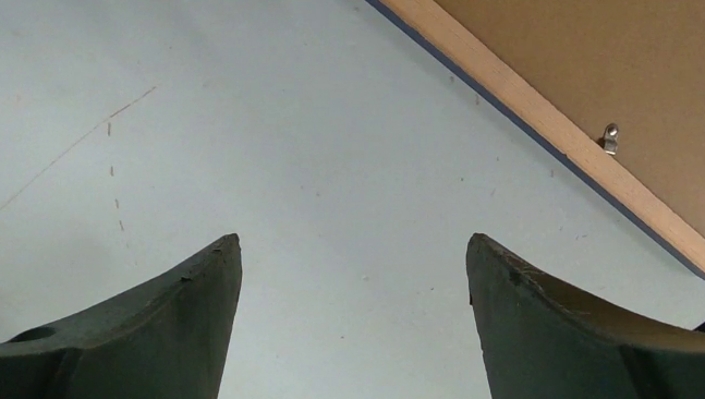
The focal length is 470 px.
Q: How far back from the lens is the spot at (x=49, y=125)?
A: Approx. 20.6 centimeters.
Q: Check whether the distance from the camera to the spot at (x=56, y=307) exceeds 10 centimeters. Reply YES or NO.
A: YES.
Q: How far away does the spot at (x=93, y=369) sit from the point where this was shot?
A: Approx. 6.8 centimeters.
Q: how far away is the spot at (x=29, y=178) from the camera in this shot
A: Approx. 21.1 centimeters.
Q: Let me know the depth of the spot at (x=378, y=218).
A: Approx. 24.6 centimeters.
